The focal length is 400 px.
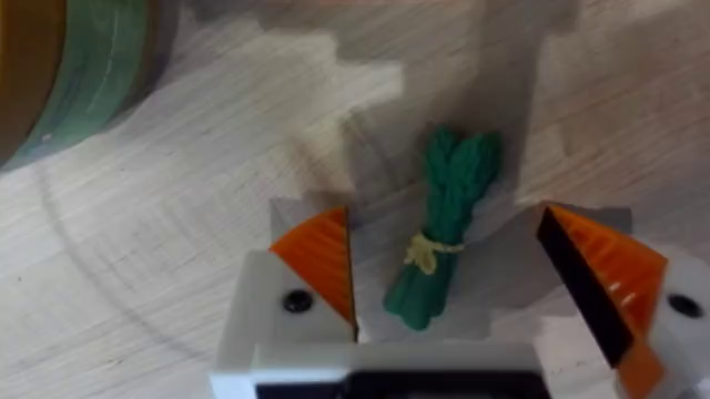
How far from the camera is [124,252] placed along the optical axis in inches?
8.33

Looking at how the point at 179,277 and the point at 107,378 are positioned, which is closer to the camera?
the point at 179,277

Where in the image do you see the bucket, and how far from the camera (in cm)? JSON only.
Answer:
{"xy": [78, 78], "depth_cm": 11.9}

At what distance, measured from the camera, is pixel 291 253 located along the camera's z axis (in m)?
0.14

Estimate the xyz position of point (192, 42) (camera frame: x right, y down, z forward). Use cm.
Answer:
(-7.0, -7.1, 17.8)

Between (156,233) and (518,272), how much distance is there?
0.19m

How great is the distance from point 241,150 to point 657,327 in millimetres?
169

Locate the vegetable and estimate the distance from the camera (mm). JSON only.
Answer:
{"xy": [443, 237], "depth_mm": 180}

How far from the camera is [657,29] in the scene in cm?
17.1

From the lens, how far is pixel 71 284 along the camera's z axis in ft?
0.72

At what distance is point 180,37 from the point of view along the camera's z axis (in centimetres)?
17.7

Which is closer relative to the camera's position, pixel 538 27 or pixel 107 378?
pixel 538 27

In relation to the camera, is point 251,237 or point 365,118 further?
point 251,237

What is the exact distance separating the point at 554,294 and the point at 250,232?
163mm

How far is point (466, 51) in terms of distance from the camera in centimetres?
17.6

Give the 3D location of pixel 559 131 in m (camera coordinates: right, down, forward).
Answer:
(0.096, -0.033, 0.186)

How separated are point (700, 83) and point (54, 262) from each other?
1.064ft

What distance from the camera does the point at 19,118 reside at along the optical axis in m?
0.10

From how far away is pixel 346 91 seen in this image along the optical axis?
0.18 metres
